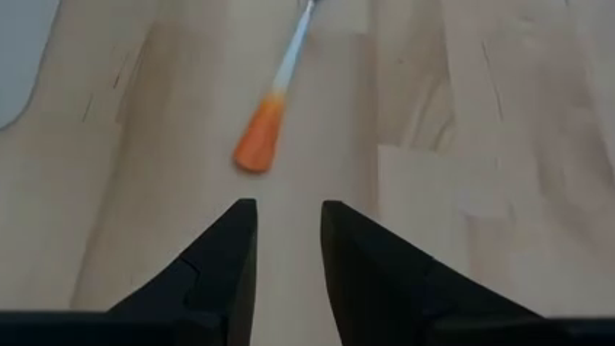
Pixel (290, 311) lies at roughly 22 cm from the camera.
Looking through the camera, pixel (535, 106) is about 30 cm away.
Between the orange-handled fork seen at (291, 61) and pixel (102, 143), the distance is 12 cm.
